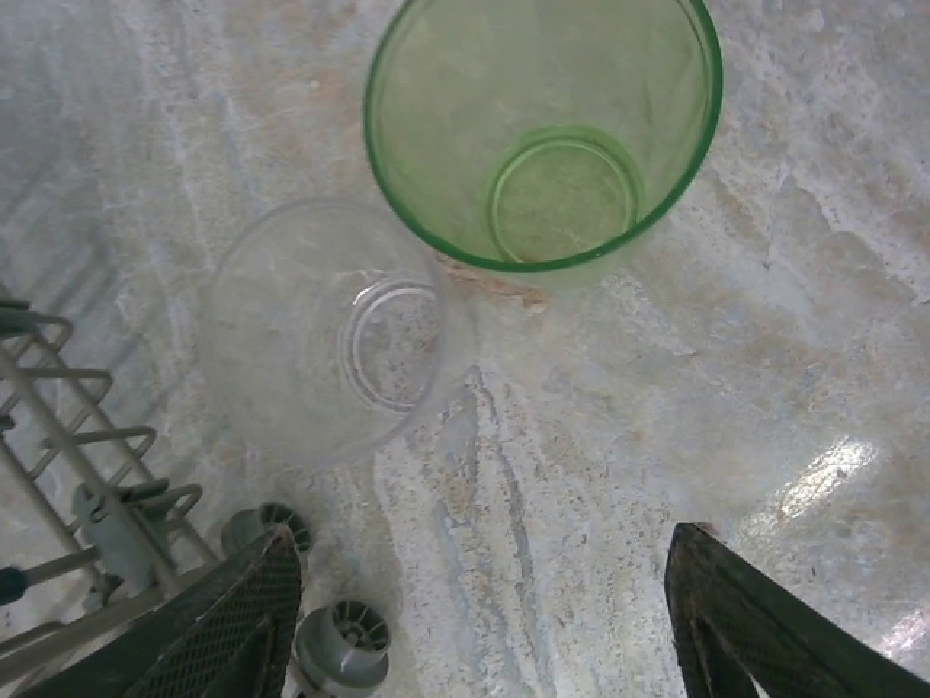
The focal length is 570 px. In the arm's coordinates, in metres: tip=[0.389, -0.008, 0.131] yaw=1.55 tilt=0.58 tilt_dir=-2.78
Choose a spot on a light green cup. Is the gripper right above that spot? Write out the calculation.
Light green cup: pixel (545, 131)
Spot straight below the gripper: (557, 467)
Gap right in the image ≈ -0.003 m
Gap up in the image ≈ 0.130 m
Image right, in the arm's axes = (cos(yaw), sin(yaw)) = (cos(1.55), sin(1.55)) = (0.021, 1.000)
Image up, in the arm's axes = (-sin(yaw), cos(yaw)) = (-1.000, 0.021)
Move = gap right × image right + gap up × image up = -0.003 × (0.021, 1.000) + 0.130 × (-1.000, 0.021) = (-0.130, 0.000) m
Target = tip + move = (0.389, -0.008) + (-0.130, 0.000) = (0.259, -0.008) m
Length of the move = √((-0.130)² + 0.000²) = 0.130 m
Lined up (within 0.02 m)? 0.130 ≥ 0.02, so no
